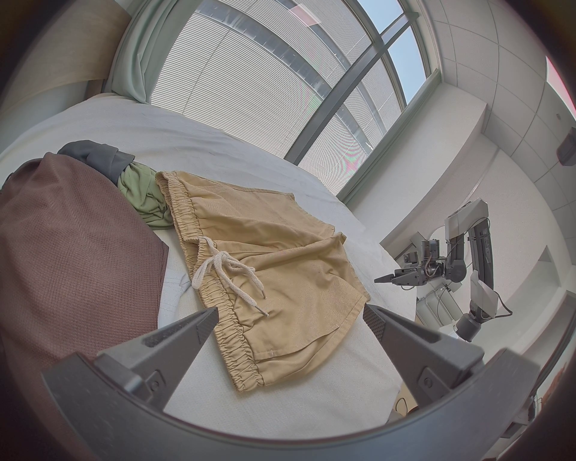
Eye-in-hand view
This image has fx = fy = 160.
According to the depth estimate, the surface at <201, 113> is 32.8 inches from the camera.
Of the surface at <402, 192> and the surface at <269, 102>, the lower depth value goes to the surface at <269, 102>.
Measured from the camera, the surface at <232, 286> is 6.8 inches away.
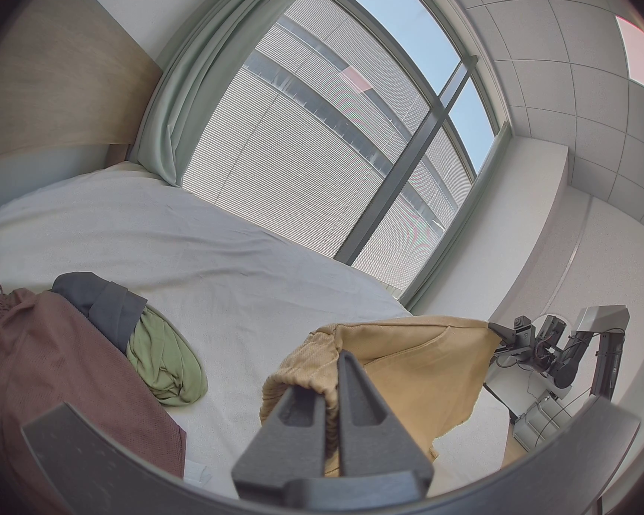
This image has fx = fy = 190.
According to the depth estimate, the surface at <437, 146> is 56.1 inches from the camera.
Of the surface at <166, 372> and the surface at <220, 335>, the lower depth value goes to the surface at <166, 372>.
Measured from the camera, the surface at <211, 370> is 10.0 inches away.
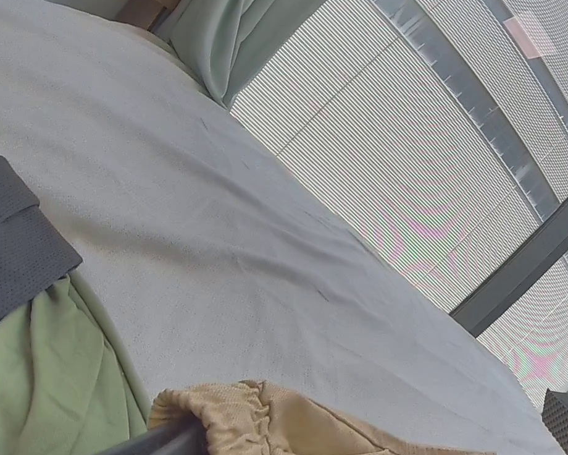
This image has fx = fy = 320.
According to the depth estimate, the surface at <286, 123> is 40.7 inches from the camera.
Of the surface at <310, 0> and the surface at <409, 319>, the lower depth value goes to the surface at <409, 319>.
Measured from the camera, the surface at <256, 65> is 35.7 inches away.
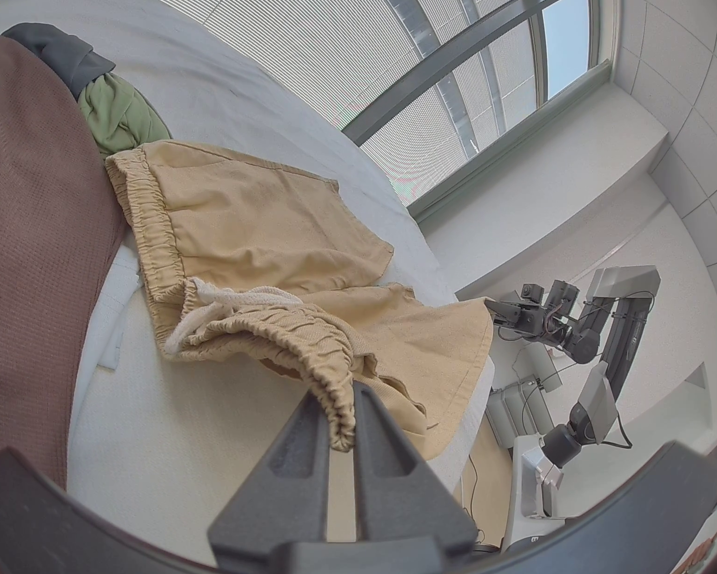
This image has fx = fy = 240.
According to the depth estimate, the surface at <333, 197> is 19.5 inches from the camera.
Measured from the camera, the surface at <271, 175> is 12.8 inches away.
